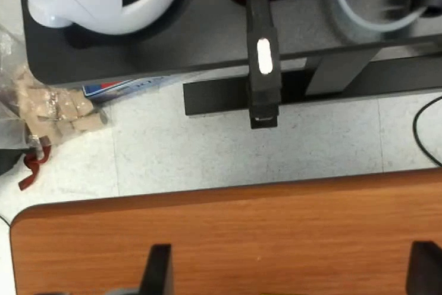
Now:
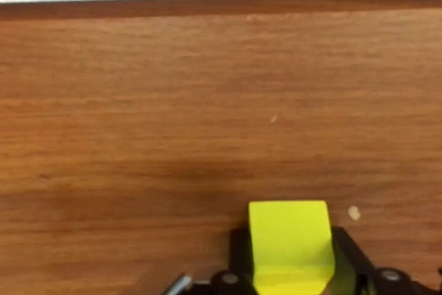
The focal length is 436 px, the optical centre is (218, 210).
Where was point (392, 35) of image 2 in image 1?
[326, 207]
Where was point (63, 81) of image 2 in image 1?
[136, 242]
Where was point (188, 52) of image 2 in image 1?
[206, 223]
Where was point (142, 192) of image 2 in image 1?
out of view
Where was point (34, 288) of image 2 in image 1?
out of view
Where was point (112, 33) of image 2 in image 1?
[163, 215]
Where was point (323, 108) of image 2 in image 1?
[289, 250]
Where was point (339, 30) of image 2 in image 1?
[293, 206]
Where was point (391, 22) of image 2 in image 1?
[324, 200]
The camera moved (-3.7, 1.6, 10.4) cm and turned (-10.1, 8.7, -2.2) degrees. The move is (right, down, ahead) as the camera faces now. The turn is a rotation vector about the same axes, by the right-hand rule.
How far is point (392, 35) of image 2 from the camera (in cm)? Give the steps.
In image 1: (326, 207)
Lens distortion: small
With the camera's turn undone = (326, 207) rotated by (10.1, -8.7, 2.2) degrees = (260, 133)
Disparity in x = 260 - 392 = -132 px
Pixels from centre = 260 - 218 = 42 px
Depth = (focal length * move right - pixels from centre * move ahead) / disparity = (436 * (-3.7) - 42 * 10.4) / (-132) = (-1613.2 - 436.8) / (-132) = -2050 / (-132) = 15.5 cm
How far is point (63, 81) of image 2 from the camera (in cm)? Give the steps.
In image 1: (136, 242)
Lens distortion: small
With the camera's turn undone = (136, 242) rotated by (10.1, -8.7, 2.2) degrees = (65, 160)
Disparity in y = 160 - 81 = 79 px
Pixels from centre = 160 - 210 = -50 px
Depth = (focal length * move down - pixels from centre * move ahead) / disparity = (436 * 1.6 - (-50) * 10.4) / 79 = (697.6 - (-520)) / 79 = 1217.6 / 79 = 15.4 cm
